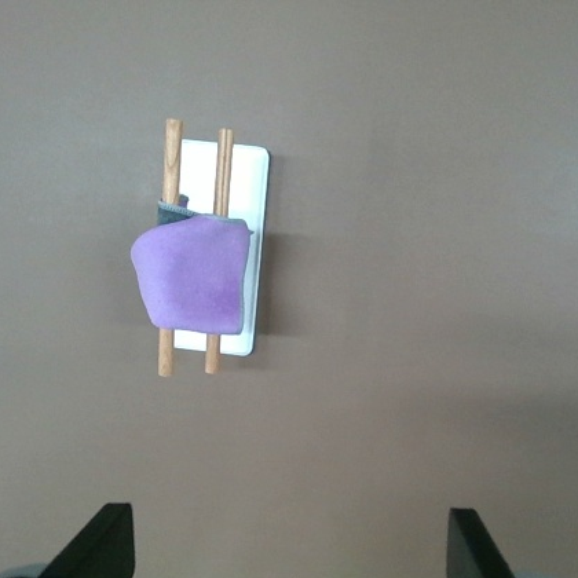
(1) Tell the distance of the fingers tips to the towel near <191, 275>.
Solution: 37.6 cm.
